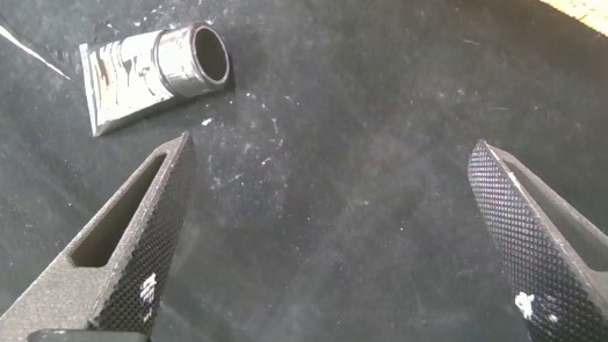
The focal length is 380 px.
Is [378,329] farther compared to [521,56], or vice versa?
[378,329]

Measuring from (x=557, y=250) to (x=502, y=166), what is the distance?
32 millimetres

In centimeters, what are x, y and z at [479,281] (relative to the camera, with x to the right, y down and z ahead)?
(11.9, 7.4, 25.4)

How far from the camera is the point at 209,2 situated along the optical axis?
0.289 m

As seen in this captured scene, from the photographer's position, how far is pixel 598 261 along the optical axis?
81mm

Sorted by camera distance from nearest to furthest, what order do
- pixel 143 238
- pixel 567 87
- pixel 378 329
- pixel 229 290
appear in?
pixel 143 238, pixel 567 87, pixel 378 329, pixel 229 290

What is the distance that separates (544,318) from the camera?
0.084 metres

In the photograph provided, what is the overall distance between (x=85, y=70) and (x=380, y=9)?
0.242 meters

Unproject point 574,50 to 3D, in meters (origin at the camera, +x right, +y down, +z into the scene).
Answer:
(0.172, -0.077, 0.237)

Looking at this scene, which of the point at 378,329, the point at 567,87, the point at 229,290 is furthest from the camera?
the point at 229,290

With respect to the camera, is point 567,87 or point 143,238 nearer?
point 143,238

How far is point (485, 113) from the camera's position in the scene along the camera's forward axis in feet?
0.817

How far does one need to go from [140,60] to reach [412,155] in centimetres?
19.9

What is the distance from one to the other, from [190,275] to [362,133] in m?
0.174

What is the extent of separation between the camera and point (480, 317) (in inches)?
10.02

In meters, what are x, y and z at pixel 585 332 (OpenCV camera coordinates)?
(0.054, 0.031, 0.071)

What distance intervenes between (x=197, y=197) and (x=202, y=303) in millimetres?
84

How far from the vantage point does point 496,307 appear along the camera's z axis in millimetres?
252

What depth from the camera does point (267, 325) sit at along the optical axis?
28.7 cm

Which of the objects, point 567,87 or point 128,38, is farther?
point 128,38

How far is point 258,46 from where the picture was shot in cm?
28.2

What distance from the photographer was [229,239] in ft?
0.957

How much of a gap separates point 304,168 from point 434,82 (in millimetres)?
108
